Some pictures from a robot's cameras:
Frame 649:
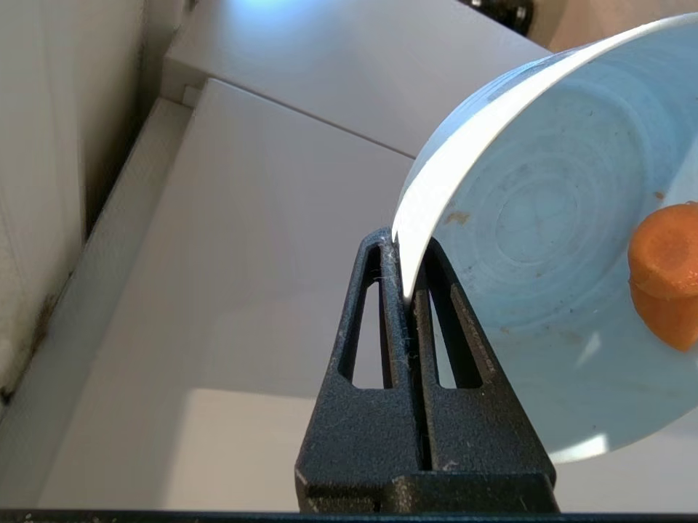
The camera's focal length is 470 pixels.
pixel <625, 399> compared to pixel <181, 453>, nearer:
pixel <625, 399>
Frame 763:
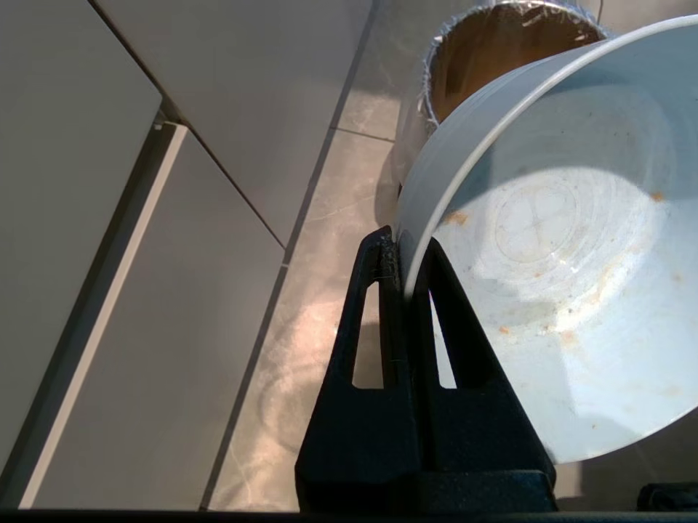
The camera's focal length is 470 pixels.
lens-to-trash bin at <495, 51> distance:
49.4 cm
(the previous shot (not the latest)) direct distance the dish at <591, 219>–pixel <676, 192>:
3.1 cm
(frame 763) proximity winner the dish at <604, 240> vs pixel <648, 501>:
the dish at <604, 240>
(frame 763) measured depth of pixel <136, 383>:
37.1 cm
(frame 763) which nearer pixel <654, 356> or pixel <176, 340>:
pixel <654, 356>
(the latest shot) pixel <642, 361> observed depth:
18.1 cm
